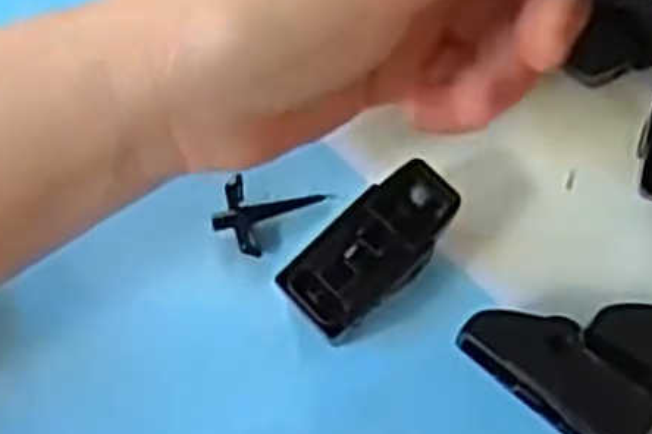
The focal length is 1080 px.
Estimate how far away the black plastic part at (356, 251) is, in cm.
27.9
